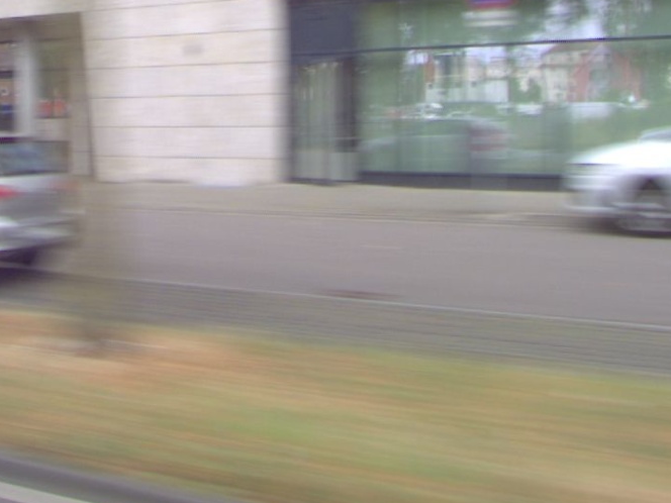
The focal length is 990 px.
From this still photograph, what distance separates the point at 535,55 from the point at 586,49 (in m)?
0.83

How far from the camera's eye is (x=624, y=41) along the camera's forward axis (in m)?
17.3

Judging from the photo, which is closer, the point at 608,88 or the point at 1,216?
the point at 1,216

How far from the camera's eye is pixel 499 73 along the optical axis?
18.4 meters

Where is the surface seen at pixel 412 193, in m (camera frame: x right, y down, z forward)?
(1.28, -1.00, 18.09)

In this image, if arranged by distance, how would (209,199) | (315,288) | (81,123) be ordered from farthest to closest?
(209,199) > (315,288) > (81,123)

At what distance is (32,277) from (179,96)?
10.9 metres

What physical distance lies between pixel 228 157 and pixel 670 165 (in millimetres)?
9414

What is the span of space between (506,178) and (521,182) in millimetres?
240

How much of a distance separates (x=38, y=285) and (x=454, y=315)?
3807mm

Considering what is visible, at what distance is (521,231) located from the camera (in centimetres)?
1341

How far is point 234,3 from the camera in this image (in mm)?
19367

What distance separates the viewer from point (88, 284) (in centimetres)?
578

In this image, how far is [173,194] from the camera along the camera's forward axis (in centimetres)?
1810

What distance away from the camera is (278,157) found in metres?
19.5

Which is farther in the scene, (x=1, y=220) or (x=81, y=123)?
(x=1, y=220)

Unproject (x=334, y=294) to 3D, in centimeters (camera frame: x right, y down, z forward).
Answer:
(-4, 37, 951)

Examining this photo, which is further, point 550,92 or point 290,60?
point 290,60

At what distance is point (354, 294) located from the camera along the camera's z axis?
952 cm

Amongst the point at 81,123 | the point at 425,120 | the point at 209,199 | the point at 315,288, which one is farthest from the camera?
the point at 425,120

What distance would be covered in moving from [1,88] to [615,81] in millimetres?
18939

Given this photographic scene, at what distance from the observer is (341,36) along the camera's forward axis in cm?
1892

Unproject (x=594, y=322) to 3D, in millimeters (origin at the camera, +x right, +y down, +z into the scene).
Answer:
(1971, 509, 8544)
